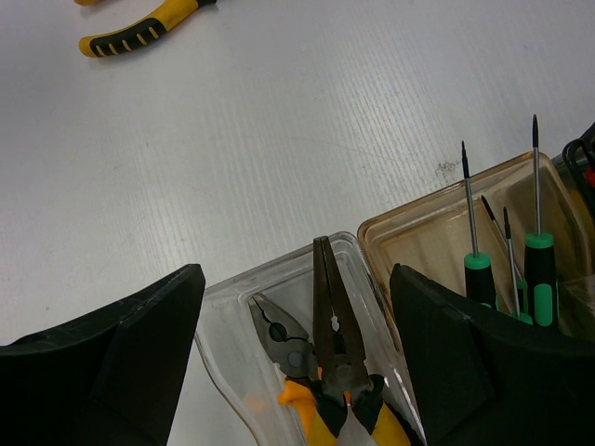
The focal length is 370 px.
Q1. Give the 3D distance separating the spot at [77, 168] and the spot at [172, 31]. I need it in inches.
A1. ~4.5 in.

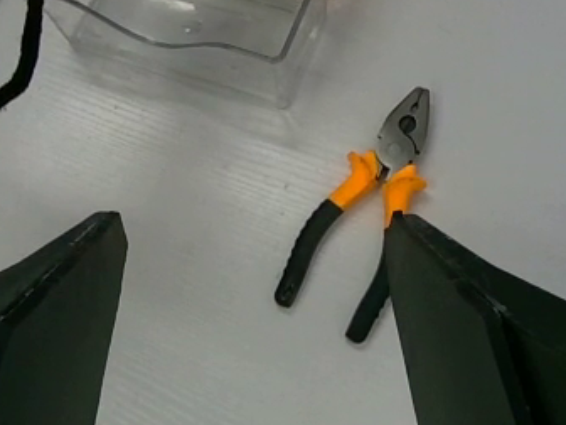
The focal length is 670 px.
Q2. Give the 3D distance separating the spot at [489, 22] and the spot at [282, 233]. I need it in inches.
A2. ~7.0 in.

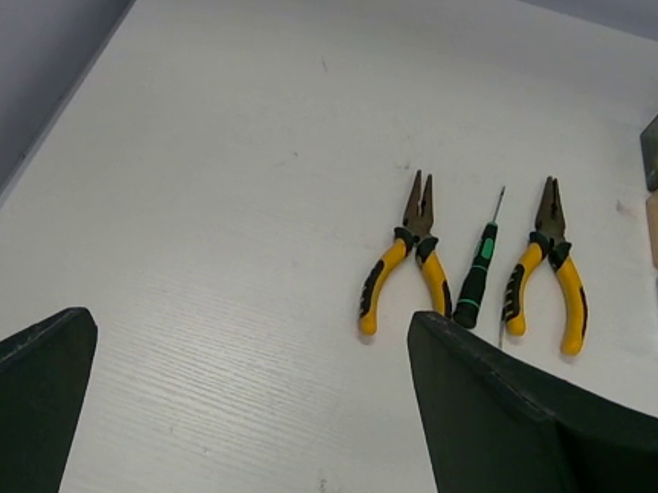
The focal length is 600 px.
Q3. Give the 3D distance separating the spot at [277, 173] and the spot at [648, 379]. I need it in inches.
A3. ~12.5 in.

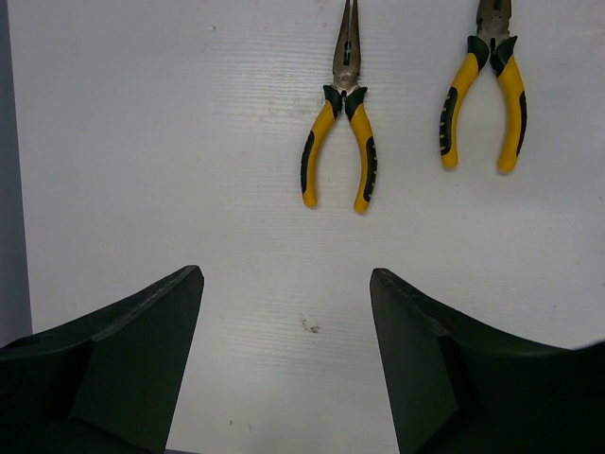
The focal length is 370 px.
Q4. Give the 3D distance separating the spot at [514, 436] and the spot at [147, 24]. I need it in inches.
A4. ~14.5 in.

